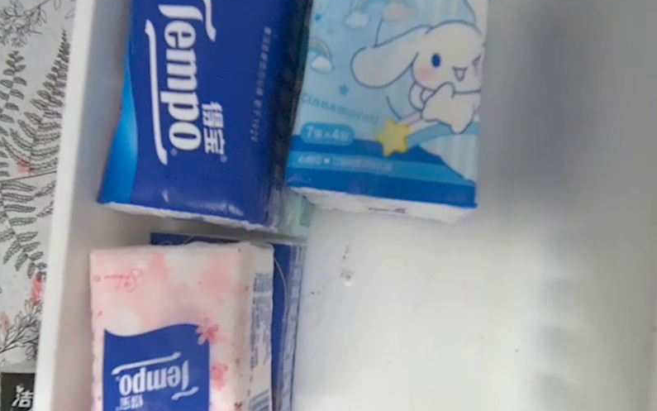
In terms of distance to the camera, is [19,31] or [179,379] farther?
[19,31]

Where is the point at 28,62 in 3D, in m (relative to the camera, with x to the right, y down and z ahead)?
(-0.125, -0.054, 0.226)

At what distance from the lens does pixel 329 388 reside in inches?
7.97

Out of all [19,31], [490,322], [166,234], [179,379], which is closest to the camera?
[179,379]

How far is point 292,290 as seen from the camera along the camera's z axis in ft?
0.619

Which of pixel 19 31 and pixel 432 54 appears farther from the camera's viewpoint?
pixel 19 31

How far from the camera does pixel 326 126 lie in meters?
0.151

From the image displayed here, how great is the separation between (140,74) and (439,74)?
0.269ft

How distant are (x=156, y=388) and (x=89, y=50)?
0.294 feet

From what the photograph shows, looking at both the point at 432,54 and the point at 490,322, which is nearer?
the point at 432,54

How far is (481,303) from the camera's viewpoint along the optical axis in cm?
20.2

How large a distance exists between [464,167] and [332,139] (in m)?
0.035

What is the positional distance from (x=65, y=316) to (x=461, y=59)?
12.6 centimetres

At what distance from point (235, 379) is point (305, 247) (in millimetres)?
68

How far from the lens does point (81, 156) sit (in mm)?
153

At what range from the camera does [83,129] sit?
15.3cm

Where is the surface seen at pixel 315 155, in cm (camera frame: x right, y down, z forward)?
(-0.4, -1.2, 15.1)

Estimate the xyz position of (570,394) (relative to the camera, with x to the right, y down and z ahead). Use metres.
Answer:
(0.083, 0.061, 0.193)

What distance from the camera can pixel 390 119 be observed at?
5.91 inches

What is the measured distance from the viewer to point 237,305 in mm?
147

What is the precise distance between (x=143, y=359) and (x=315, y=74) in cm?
8.6

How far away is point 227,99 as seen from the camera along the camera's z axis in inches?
5.98

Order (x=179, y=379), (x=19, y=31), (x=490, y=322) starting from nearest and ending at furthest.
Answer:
(x=179, y=379), (x=490, y=322), (x=19, y=31)
